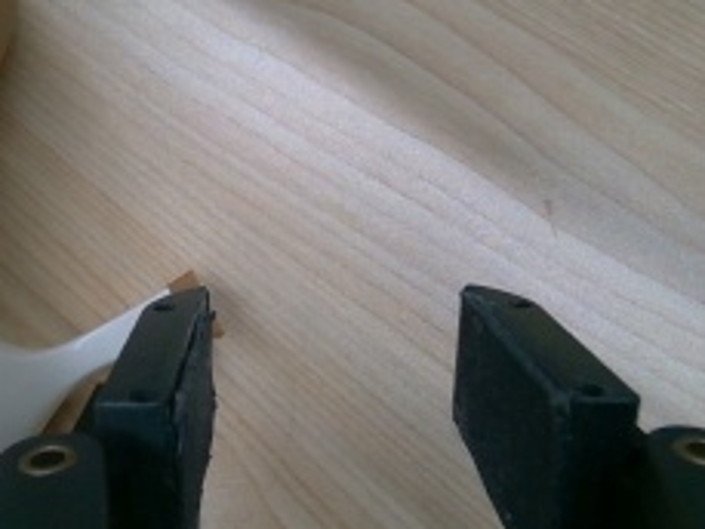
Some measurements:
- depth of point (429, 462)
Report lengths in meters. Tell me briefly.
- From where the picture was taken, point (429, 462) is about 0.152 m away.
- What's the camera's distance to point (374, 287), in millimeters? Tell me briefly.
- The distance between the lens and point (374, 287) is 162 mm.
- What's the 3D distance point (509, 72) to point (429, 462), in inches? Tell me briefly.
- The 3D distance between point (509, 72) and point (429, 462) comes to 4.0 in.
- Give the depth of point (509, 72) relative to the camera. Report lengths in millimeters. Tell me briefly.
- Looking through the camera, point (509, 72) is about 180 mm away.
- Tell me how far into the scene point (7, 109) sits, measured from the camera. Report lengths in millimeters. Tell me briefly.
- The distance between the lens and point (7, 109) is 169 mm.
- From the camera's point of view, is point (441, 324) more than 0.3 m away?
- No
